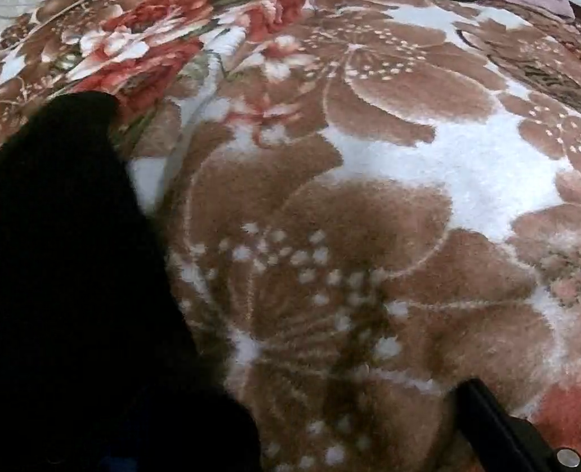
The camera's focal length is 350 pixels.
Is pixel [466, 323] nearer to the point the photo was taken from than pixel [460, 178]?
Yes.
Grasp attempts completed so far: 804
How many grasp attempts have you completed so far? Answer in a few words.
804 grasp attempts
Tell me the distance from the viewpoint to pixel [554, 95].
19.5 centimeters.
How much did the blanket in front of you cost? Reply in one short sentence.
I can't tell the blanket's price from a photo.
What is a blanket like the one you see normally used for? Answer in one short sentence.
It is normally used to keep people warm, often on a bed.
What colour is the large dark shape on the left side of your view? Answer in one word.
Black
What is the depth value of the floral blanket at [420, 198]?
13.7 centimeters.
